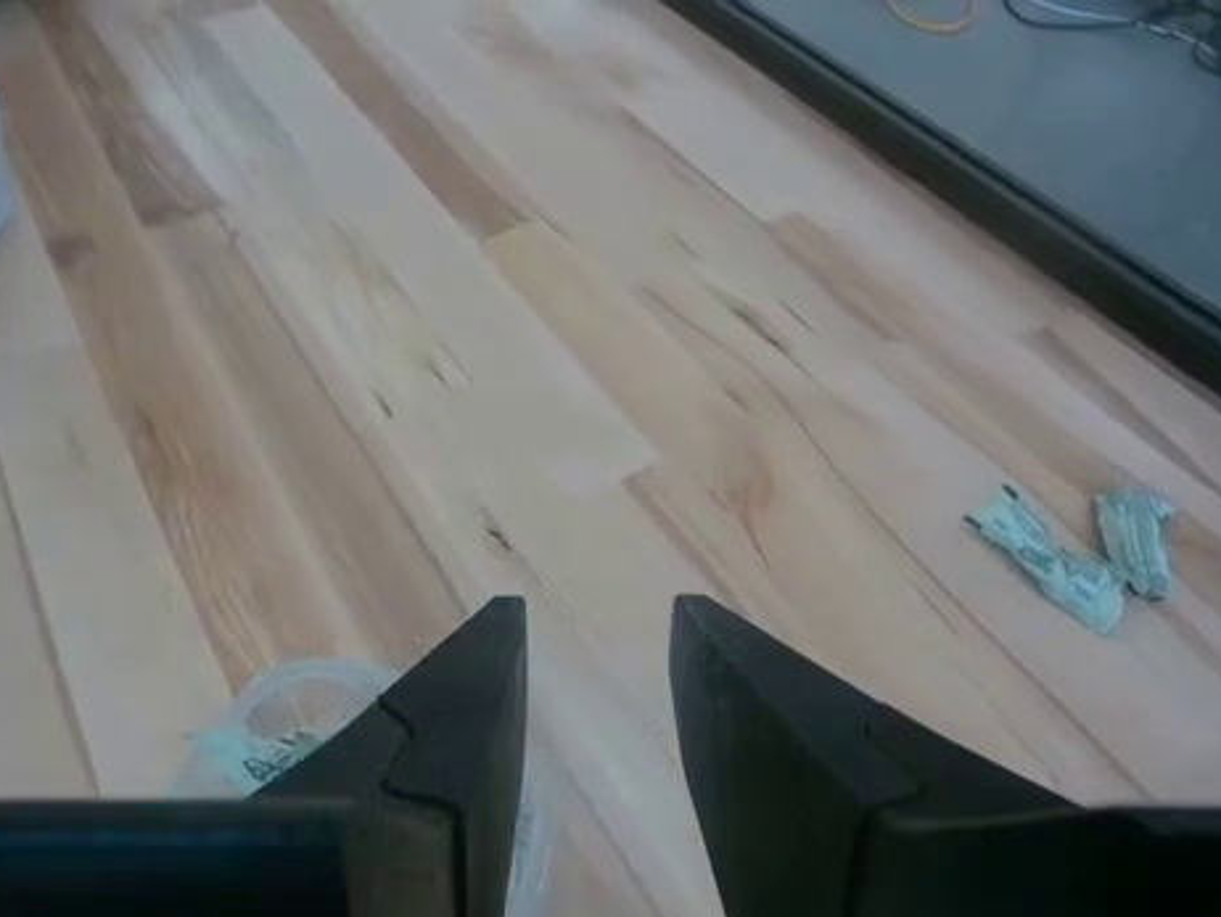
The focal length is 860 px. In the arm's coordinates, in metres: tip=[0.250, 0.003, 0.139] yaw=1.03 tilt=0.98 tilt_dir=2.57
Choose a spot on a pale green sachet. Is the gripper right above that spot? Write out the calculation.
Pale green sachet: pixel (1082, 582)
Going straight down, the gripper lands at: (533, 883)
Gap right in the picture ≈ 0.194 m
Gap up in the picture ≈ 0.098 m
Picture right, in the arm's axes = (cos(yaw), sin(yaw)) = (cos(1.03), sin(1.03)) = (0.515, 0.857)
Picture up, in the arm's axes = (-sin(yaw), cos(yaw)) = (-0.857, 0.515)
Move = gap right × picture right + gap up × picture up = 0.194 × (0.515, 0.857) + 0.098 × (-0.857, 0.515) = (0.016, 0.217) m
Goal = tip + move = (0.250, 0.003) + (0.016, 0.217) = (0.266, 0.220) m
Distance to move = √(0.016² + 0.217²) = 0.218 m
Lined up (within 0.02 m)? 0.218 ≥ 0.02, so no
